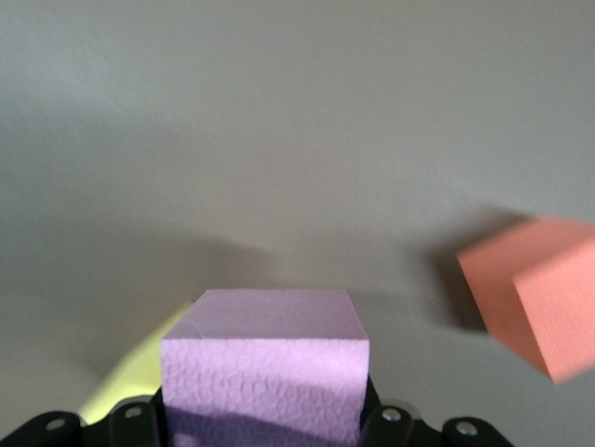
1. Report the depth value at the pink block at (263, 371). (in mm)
Approx. 113 millimetres
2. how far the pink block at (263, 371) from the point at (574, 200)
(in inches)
Approx. 9.4 inches
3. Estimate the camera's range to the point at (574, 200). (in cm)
Approx. 25.1 centimetres
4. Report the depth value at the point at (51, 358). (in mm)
Approx. 247 millimetres
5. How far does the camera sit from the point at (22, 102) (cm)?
Approx. 22.7 centimetres
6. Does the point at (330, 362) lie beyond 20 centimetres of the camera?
No
